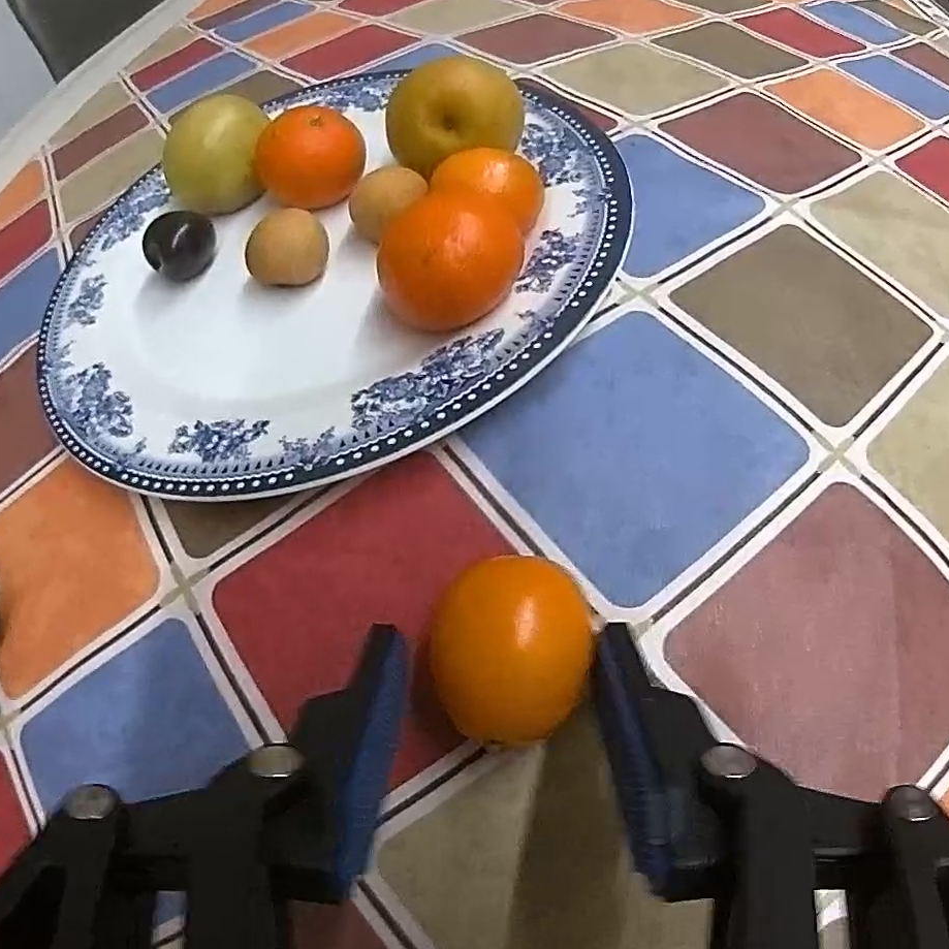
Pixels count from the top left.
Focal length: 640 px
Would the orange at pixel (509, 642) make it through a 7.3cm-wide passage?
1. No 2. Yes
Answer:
2
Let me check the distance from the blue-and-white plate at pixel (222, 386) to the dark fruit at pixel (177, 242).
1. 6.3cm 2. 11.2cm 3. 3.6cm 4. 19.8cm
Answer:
1
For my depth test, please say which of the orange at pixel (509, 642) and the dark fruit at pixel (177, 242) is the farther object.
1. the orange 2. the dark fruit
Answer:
2
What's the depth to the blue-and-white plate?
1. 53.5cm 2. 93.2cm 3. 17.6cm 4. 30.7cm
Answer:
3
